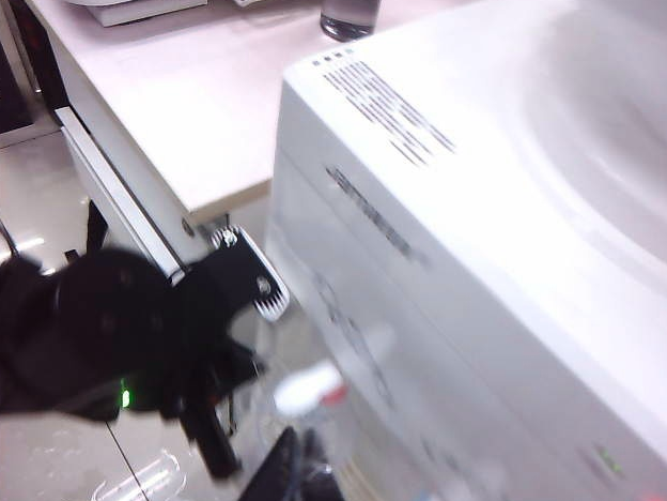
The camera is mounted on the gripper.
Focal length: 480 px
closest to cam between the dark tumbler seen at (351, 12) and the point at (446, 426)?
the point at (446, 426)
